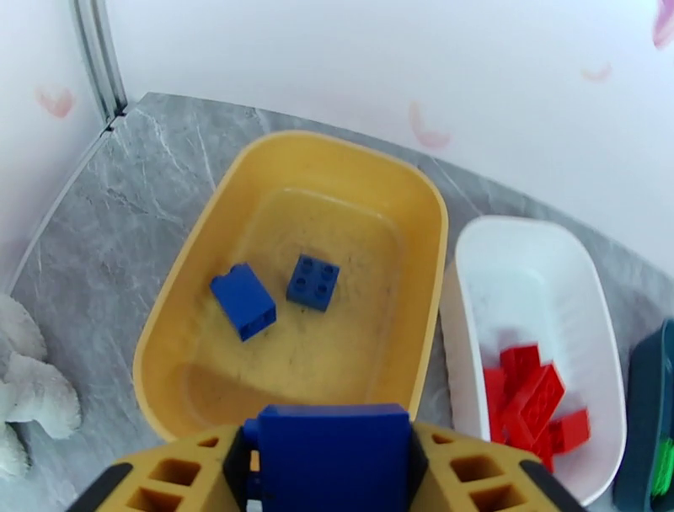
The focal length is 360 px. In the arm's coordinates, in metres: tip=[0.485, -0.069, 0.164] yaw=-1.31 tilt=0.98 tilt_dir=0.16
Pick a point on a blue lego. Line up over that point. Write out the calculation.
Blue lego: at (333, 460)
Where the gripper would land: (335, 437)
Gap right in the image ≈ -0.003 m
Gap up in the image ≈ -0.006 m
Image right, in the arm's axes = (cos(yaw), sin(yaw)) = (cos(-1.31), sin(-1.31)) = (0.258, -0.966)
Image up, in the arm's axes = (-sin(yaw), cos(yaw)) = (0.966, 0.258)
Move = gap right × image right + gap up × image up = -0.003 × (0.258, -0.966) + (-0.006) × (0.966, 0.258) = (-0.007, 0.001) m
Target = tip + move = (0.485, -0.069) + (-0.007, 0.001) = (0.478, -0.068) m
Length of the move = √((-0.007)² + 0.001²) = 0.007 m
Lined up to begin with (within 0.02 m)? 0.007 < 0.02, so yes
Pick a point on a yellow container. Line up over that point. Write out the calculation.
Yellow container: at (430, 220)
Where the gripper would land: (335, 437)
Gap right in the image ≈ 0.096 m
Gap up in the image ≈ 0.157 m
Image right, in the arm's axes = (cos(yaw), sin(yaw)) = (cos(-1.31), sin(-1.31)) = (0.258, -0.966)
Image up, in the arm's axes = (-sin(yaw), cos(yaw)) = (0.966, 0.258)
Move = gap right × image right + gap up × image up = 0.096 × (0.258, -0.966) + 0.157 × (0.966, 0.258) = (0.176, -0.052) m
Target = tip + move = (0.485, -0.069) + (0.176, -0.052) = (0.661, -0.121) m
Length of the move = √(0.176² + (-0.052)²) = 0.184 m
Lined up to begin with (within 0.02 m)? 0.184 ≥ 0.02, so no
